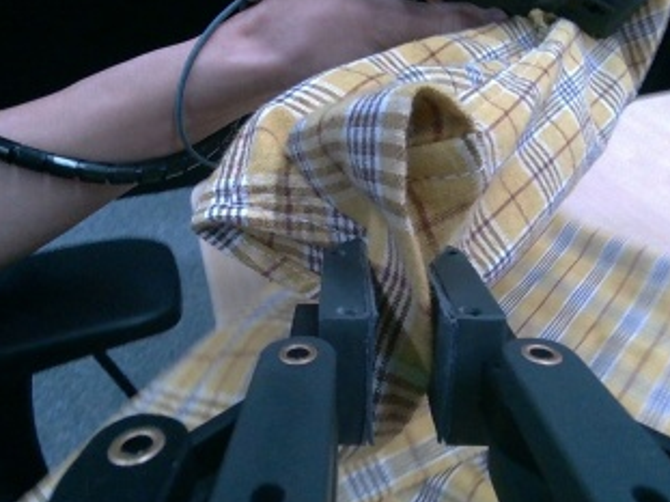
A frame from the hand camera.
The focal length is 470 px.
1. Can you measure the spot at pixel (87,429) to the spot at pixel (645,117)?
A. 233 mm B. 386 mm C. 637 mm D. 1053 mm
D
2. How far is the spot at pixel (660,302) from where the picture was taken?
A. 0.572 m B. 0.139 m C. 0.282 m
C
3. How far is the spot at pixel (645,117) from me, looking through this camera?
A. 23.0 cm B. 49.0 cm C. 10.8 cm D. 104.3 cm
B
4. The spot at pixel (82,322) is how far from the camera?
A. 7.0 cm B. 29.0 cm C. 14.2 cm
B
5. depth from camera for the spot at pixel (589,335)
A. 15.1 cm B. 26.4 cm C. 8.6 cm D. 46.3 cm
B
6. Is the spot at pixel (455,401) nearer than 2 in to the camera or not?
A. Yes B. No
B
